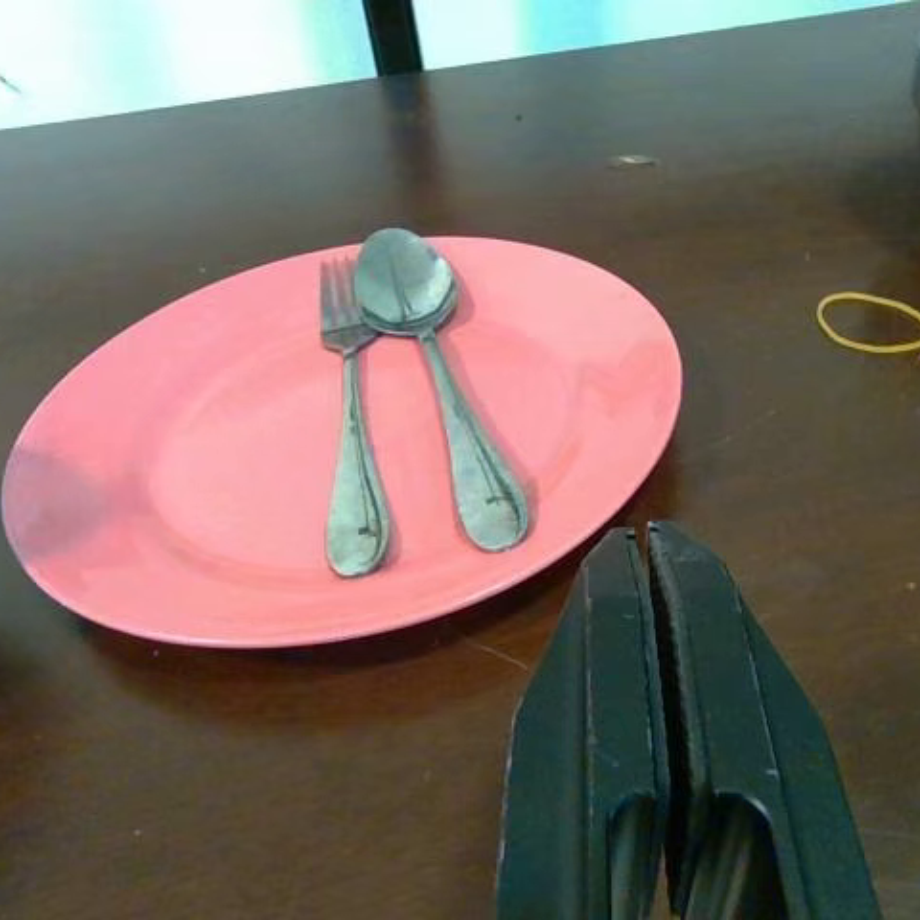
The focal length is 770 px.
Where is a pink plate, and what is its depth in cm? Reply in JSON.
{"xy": [167, 478], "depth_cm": 25.0}
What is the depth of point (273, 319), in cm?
31.0
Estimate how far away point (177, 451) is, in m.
0.260
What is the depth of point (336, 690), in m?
0.194
